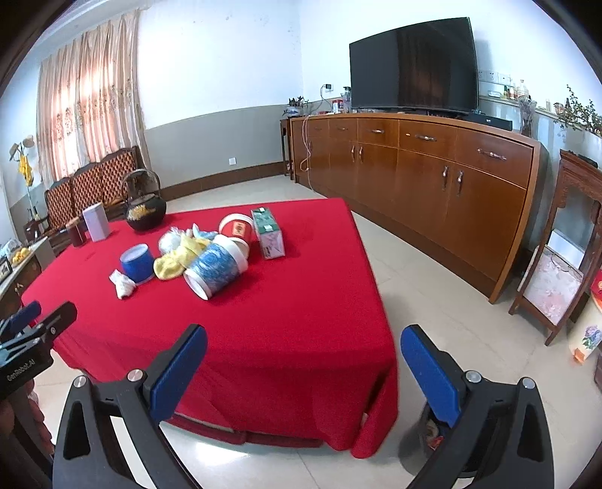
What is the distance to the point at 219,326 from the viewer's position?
285 mm

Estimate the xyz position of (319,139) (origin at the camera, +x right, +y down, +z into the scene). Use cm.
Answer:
(14.0, -106.0, 183.6)

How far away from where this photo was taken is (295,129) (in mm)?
2140

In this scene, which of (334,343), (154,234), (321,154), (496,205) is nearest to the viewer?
(334,343)

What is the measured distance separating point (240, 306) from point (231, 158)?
9.093 ft

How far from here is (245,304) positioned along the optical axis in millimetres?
318

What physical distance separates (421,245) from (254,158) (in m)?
2.352

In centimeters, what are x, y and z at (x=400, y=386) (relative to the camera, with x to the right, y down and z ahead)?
(30.1, 39.5, 59.6)

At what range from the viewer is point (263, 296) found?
331 mm

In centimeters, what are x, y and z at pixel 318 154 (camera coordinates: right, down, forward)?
(13.9, -94.0, 191.7)

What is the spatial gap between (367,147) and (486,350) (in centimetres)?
134.1

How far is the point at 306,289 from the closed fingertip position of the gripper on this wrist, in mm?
208

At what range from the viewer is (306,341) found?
25.9cm

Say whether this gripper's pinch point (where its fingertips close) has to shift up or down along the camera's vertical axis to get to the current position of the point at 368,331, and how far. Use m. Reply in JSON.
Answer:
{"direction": "down", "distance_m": 0.050}

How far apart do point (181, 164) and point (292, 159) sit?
1.369m

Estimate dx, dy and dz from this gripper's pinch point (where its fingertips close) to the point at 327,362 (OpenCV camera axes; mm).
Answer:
(26, 79, 112)

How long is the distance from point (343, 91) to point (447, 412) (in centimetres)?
253.5

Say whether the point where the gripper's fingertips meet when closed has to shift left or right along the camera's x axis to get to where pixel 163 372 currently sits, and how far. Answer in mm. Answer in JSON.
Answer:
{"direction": "left", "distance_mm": 52}

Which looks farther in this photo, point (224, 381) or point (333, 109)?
point (333, 109)

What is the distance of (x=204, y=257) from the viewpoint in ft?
1.056

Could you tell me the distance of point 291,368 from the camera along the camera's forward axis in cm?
24.5

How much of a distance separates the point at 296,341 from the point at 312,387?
0.072 metres

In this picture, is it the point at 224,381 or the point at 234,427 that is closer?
the point at 224,381

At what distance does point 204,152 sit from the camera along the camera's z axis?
2.424 m

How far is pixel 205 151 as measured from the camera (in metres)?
2.423

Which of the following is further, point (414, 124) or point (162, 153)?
point (162, 153)

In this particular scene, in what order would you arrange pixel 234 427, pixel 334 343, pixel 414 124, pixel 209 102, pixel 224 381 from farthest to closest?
pixel 209 102, pixel 414 124, pixel 234 427, pixel 224 381, pixel 334 343
